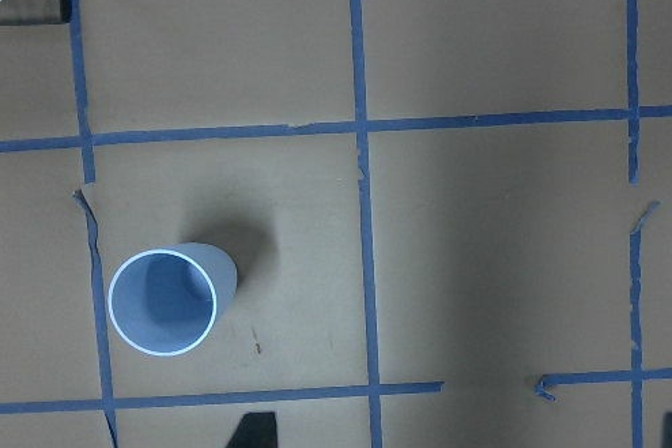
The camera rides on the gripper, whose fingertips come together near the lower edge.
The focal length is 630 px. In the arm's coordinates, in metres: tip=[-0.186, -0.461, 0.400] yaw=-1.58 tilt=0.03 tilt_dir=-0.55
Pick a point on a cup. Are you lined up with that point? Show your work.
Cup: at (169, 294)
Going straight down, the gripper lands at: (422, 230)
Offset right in the picture ≈ -0.220 m
Offset up in the picture ≈ -0.051 m
Picture right, in the arm's axes = (cos(yaw), sin(yaw)) = (cos(-1.58), sin(-1.58)) = (-0.009, -1.000)
Picture up, in the arm's axes = (-sin(yaw), cos(yaw)) = (1.000, -0.009)
Move = offset right * picture right + offset up * picture up = -0.220 * (-0.009, -1.000) + (-0.051) * (1.000, -0.009) = (-0.049, 0.220) m
Target = tip + move = (-0.186, -0.461) + (-0.049, 0.220) = (-0.235, -0.241) m
Length of the move = sqrt((-0.049)^2 + 0.220^2) = 0.225 m
Lined up (within 0.02 m)? 0.225 >= 0.02, so no
